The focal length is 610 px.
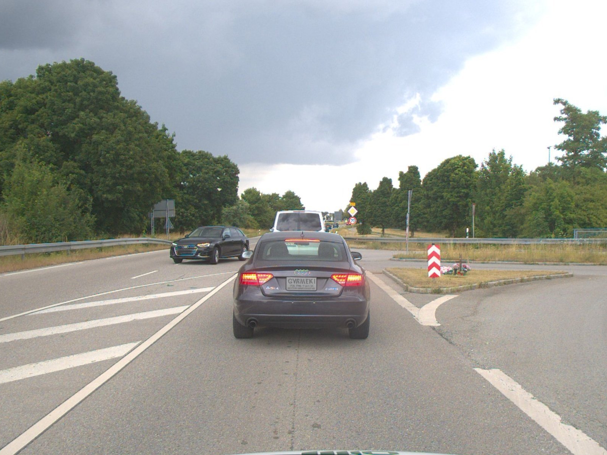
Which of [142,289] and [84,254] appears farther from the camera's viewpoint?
[84,254]

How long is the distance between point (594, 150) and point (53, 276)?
1481 inches

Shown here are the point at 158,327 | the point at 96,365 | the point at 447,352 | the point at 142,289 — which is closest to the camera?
the point at 96,365

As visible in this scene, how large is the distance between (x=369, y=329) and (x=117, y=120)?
3495cm

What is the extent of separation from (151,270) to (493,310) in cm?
1224

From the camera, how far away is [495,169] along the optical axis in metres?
59.2

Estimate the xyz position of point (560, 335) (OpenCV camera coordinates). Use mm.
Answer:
(3645, 1455, 8595)

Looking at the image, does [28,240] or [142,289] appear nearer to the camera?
[142,289]

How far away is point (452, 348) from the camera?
7.51 metres

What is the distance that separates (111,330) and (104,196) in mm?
31352

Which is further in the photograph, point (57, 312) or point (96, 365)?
point (57, 312)

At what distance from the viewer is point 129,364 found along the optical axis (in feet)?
22.1

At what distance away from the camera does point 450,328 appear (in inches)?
359

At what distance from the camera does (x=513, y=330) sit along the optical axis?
8.91 meters

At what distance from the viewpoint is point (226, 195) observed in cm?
7449

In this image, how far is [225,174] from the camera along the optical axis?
7472 centimetres

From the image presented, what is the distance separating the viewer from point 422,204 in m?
70.0

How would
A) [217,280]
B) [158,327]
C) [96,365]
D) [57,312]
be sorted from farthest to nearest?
[217,280] > [57,312] > [158,327] > [96,365]

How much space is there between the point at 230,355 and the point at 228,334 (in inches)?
18.5

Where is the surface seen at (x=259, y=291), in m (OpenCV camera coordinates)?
(-0.53, 0.74, 7.40)

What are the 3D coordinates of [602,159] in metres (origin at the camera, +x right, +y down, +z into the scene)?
(22.38, -4.87, 45.30)

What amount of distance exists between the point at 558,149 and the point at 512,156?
51.1 ft

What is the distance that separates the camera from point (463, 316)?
33.7 feet
